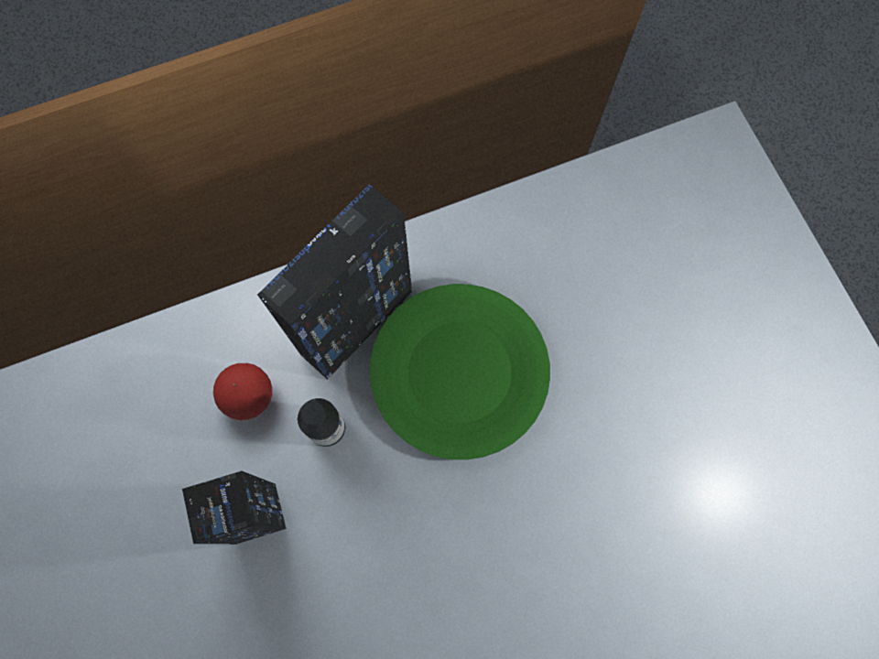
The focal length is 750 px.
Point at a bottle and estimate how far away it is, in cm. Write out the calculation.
Pixel: (321, 422)
Edges: (308, 435), (335, 408)
Span in the image = √((335 - 308)² + (435 - 408)²) = 38 px
Real span ≈ 5.1 cm
Distance from the camera = focal length · real span / span in the image = 750 · 5.1 / 38 = 100.7 cm
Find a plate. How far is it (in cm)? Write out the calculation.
Pixel: (460, 372)
Edges: (370, 372), (549, 372)
Span in the image = 549 - 370 = 179 px
Real span ≈ 26.7 cm
Distance from the camera = focal length · real span / span in the image = 750 · 26.7 / 179 = 111.9 cm
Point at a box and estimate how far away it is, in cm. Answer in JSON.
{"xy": [233, 509], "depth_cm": 89.1}
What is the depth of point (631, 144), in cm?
124.7
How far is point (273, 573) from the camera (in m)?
1.06
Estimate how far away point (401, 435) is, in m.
1.09
